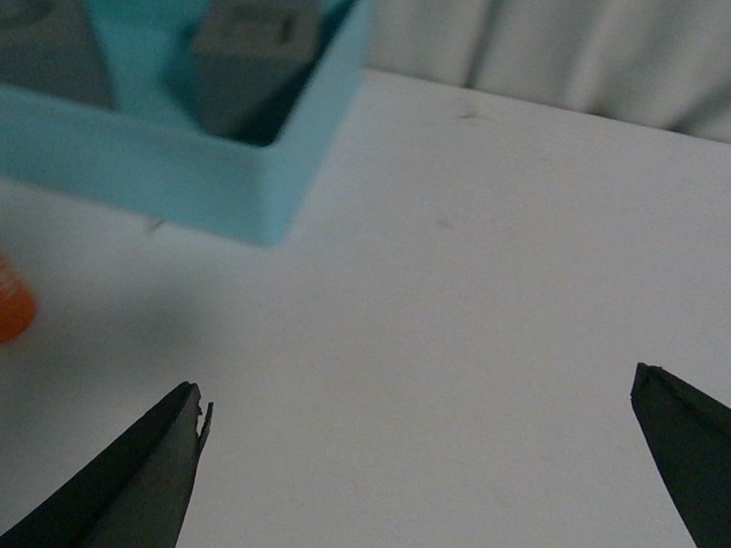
* **the spot at pixel (703, 18) distance from viewpoint:** 42.4 centimeters
* **the spot at pixel (7, 306) distance from viewpoint:** 32.1 centimeters
* **the spot at pixel (4, 39) depth:** 38.3 centimeters
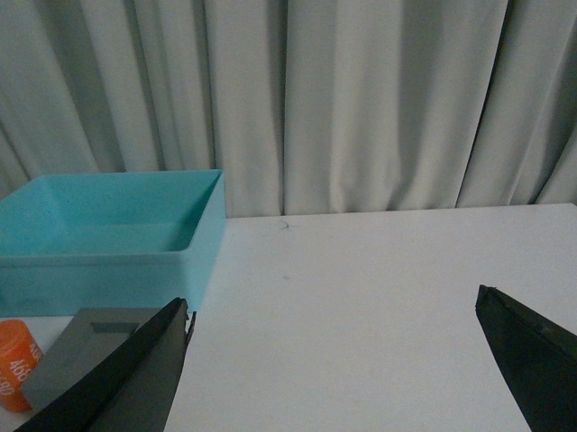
* **the spot at pixel (222, 103) distance from viewpoint:** 54.2 centimeters
* **the spot at pixel (248, 267) distance from viewpoint:** 54.1 centimeters
* **the spot at pixel (54, 392) depth:** 29.8 centimeters
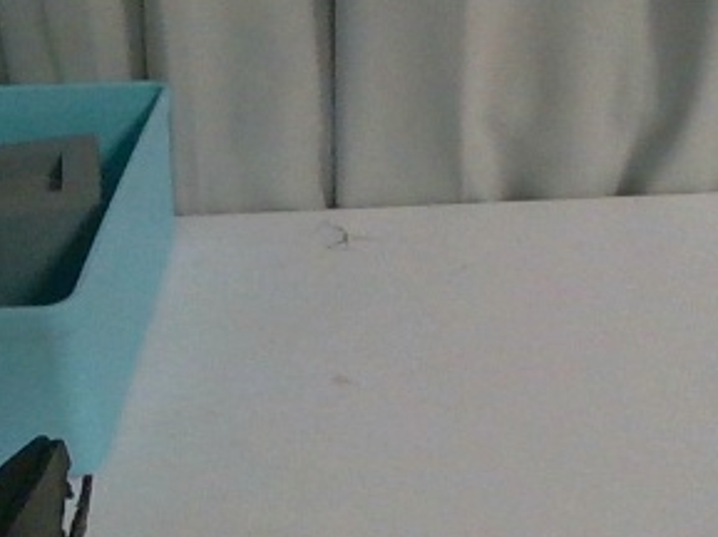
* **the spot at pixel (359, 8) distance from viewpoint:** 58.1 centimeters
* **the spot at pixel (580, 438) distance from viewpoint:** 48.3 centimeters
* **the spot at pixel (567, 476) depth:** 46.3 centimeters
